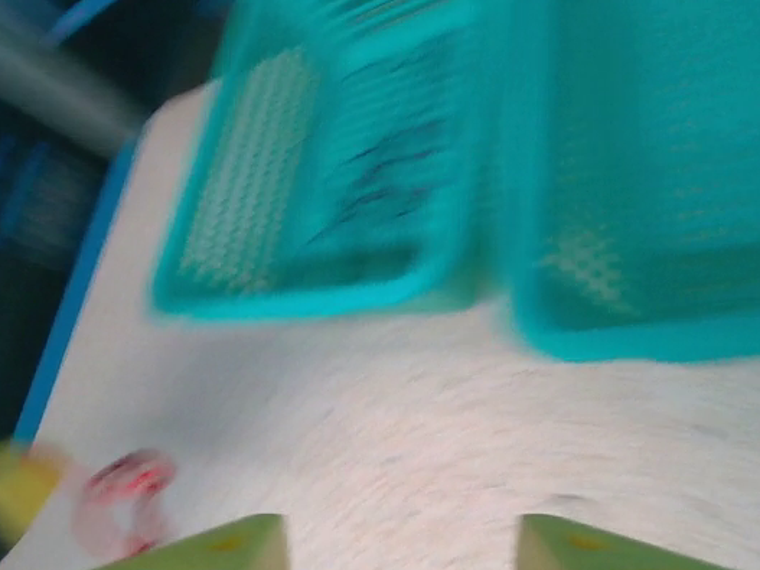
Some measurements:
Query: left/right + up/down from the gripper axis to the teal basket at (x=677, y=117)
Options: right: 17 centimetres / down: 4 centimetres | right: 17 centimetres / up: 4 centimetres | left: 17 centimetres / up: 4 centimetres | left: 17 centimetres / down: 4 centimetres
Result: right: 17 centimetres / up: 4 centimetres
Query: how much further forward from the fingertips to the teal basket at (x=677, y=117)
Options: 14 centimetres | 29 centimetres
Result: 29 centimetres
